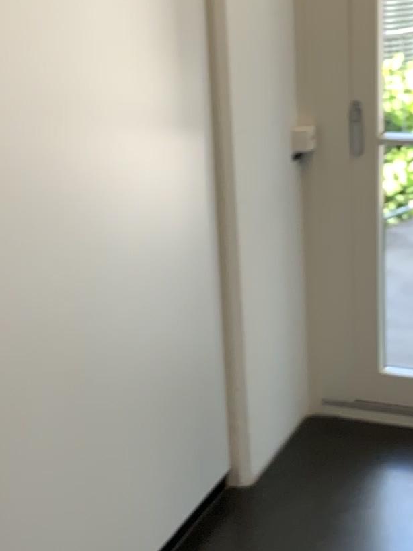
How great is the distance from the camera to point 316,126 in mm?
3344

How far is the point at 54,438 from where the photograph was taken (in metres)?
2.32

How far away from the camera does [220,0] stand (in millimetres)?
2834

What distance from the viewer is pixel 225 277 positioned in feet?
10.0

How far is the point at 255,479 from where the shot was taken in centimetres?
329

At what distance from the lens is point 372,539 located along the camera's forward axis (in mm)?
2897

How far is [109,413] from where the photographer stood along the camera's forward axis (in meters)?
2.54

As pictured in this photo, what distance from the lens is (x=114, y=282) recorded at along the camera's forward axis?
2516 millimetres

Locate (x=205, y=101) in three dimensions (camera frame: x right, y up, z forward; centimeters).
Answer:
(0, 46, 287)

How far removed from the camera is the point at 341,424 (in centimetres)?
359
